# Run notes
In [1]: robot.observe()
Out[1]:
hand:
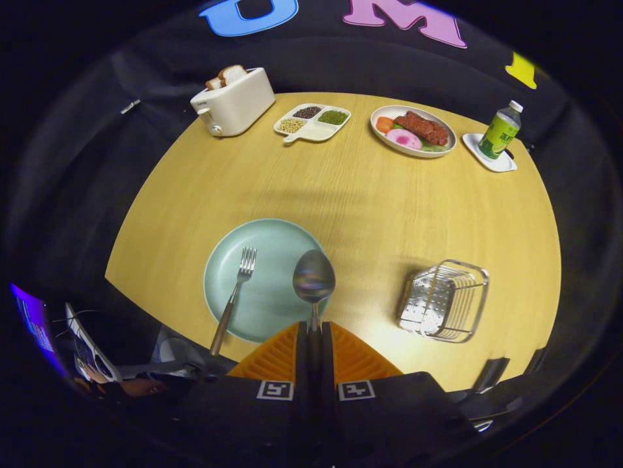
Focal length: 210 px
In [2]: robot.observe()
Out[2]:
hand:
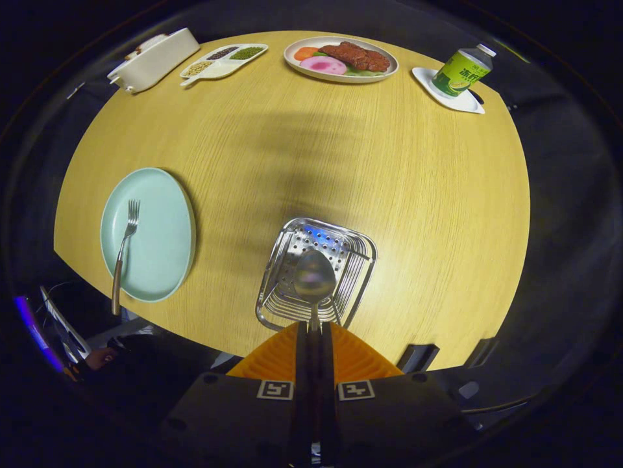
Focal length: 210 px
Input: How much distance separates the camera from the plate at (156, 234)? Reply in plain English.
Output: The plate at (156, 234) lies at roughly 9.9 in from the camera.
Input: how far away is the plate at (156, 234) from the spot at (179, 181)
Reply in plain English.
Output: distance from the spot at (179, 181) to the plate at (156, 234) is roughly 3.7 in
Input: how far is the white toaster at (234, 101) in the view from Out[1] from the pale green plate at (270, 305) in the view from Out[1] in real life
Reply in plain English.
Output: The distance separating the pale green plate at (270, 305) in the view from Out[1] and the white toaster at (234, 101) in the view from Out[1] is roughly 20.3 in.
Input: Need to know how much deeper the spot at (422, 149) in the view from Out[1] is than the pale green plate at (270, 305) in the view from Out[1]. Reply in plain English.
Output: The camera's distance to the spot at (422, 149) in the view from Out[1] is greater than its distance to the pale green plate at (270, 305) in the view from Out[1] by 2.8 in.
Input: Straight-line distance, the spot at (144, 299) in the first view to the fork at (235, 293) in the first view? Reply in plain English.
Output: Measured in 3D, the distance from the spot at (144, 299) in the first view to the fork at (235, 293) in the first view is 10.1 in.
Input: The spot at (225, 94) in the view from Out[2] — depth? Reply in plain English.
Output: The range from the camera to the spot at (225, 94) in the view from Out[2] is 10.2 in.
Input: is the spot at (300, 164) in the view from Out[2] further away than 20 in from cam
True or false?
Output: false
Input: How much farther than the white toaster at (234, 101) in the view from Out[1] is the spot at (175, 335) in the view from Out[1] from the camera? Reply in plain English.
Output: Measured from the camera, the spot at (175, 335) in the view from Out[1] sits behind the white toaster at (234, 101) in the view from Out[1] by 18.1 in.
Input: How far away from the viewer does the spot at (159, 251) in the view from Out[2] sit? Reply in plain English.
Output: The spot at (159, 251) in the view from Out[2] is at a depth of 9.9 in.
